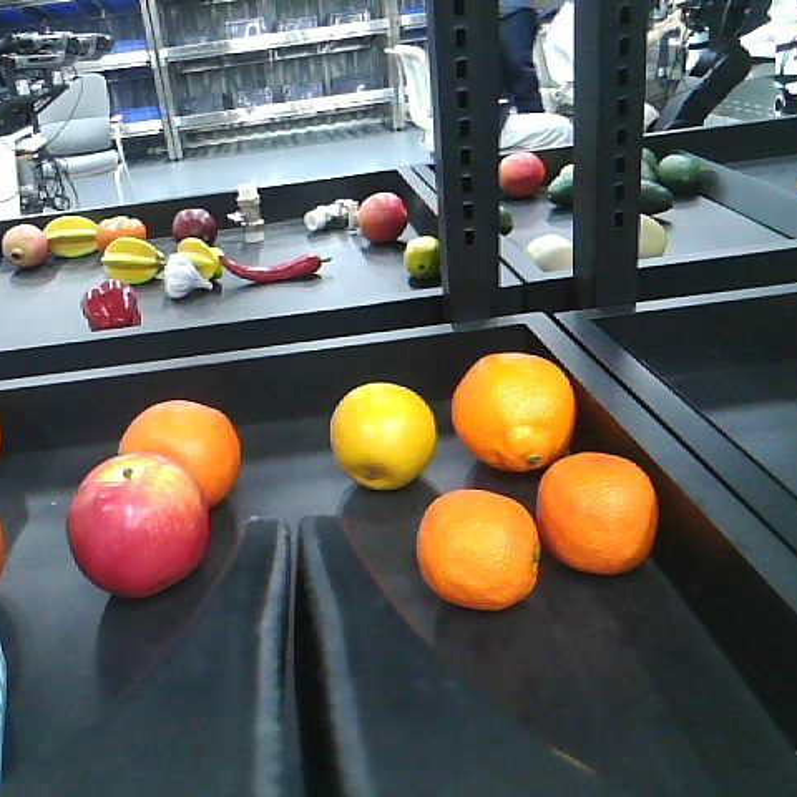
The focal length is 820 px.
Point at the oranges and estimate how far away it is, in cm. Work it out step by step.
Position in the image: (479, 548)
Endpoints: (417, 550), (540, 550)
Size in the image = 540 - 417 = 123 px
Physical size ≈ 7.2 cm
Distance from the camera = focal length * physical size / size in the image = 820 * 7.2 / 123 = 48.0 cm
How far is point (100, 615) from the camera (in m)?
0.558
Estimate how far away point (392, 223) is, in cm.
128.3
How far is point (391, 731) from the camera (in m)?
0.065
